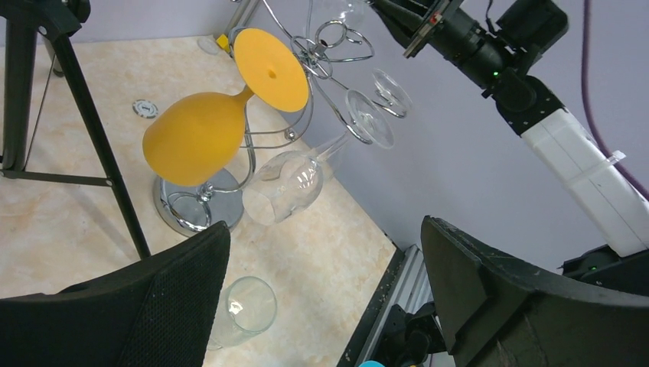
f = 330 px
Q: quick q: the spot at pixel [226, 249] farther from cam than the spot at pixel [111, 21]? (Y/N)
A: N
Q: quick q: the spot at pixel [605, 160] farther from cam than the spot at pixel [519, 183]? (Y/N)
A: N
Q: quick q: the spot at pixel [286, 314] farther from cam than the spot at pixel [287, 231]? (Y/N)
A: N
